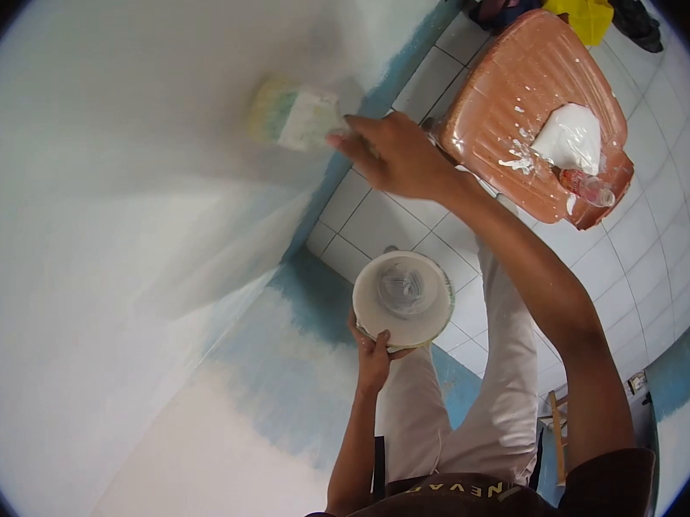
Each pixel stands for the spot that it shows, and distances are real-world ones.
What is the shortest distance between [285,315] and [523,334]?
2.654 ft

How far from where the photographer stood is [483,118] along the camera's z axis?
0.417 meters

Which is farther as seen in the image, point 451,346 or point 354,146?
point 451,346

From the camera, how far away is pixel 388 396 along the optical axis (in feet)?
2.009

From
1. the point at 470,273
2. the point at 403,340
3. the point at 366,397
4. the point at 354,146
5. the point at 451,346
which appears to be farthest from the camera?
the point at 451,346

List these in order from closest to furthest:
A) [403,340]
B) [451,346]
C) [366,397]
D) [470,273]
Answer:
[366,397], [403,340], [470,273], [451,346]

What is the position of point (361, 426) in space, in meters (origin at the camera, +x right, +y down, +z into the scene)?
(0.031, 0.298, 0.403)

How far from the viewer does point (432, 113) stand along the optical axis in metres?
0.755

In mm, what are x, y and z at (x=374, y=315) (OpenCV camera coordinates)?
(60, 113, 521)

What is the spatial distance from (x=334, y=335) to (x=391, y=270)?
0.567 metres

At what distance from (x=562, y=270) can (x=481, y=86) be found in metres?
0.380

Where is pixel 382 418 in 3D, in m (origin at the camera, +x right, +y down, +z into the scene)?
(0.093, 0.390, 0.562)

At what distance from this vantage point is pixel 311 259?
124.2cm

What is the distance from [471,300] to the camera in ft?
3.540

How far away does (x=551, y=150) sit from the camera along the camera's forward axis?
0.392 m

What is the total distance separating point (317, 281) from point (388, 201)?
0.468 m

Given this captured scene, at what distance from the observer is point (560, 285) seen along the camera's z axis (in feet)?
0.665

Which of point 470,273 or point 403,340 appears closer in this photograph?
point 403,340

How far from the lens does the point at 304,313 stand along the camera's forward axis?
104.0cm

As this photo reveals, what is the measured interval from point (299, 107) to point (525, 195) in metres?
0.500

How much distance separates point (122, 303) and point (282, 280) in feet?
2.706

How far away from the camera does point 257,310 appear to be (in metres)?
0.929
